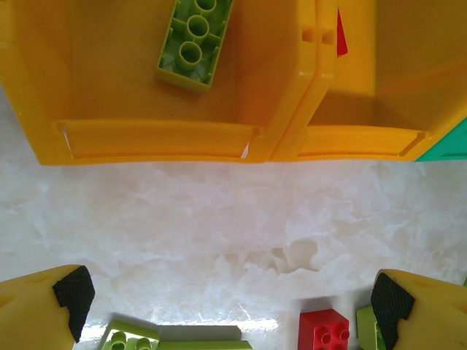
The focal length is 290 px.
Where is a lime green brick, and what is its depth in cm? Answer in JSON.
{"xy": [193, 40], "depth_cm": 16.3}
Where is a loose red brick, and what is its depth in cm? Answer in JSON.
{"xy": [325, 328], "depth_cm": 21.0}
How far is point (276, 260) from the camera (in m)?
0.214
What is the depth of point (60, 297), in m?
0.079
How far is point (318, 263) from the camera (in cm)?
22.6
